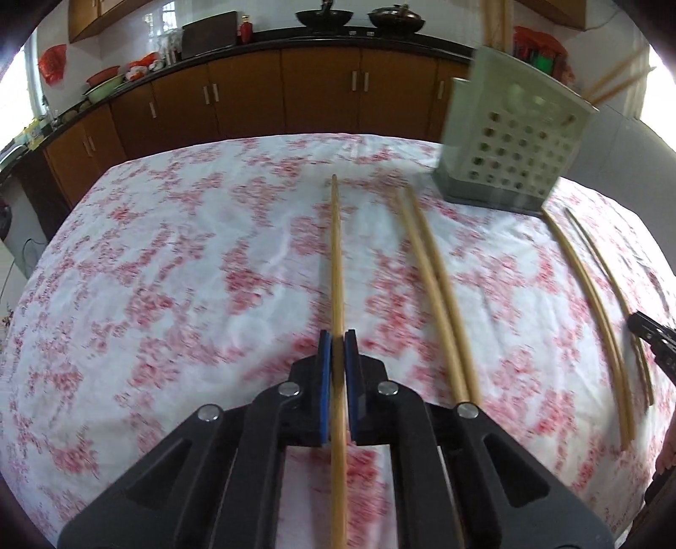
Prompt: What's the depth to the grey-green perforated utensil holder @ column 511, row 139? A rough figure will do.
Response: around 16 centimetres

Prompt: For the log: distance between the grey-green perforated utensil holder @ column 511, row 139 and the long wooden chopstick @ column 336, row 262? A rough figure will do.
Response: around 18 centimetres

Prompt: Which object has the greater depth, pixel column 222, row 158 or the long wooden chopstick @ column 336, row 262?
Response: pixel column 222, row 158

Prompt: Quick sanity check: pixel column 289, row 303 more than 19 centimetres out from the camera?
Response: no

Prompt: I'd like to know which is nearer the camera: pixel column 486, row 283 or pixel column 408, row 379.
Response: pixel column 408, row 379

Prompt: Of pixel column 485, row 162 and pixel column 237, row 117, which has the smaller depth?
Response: pixel column 485, row 162

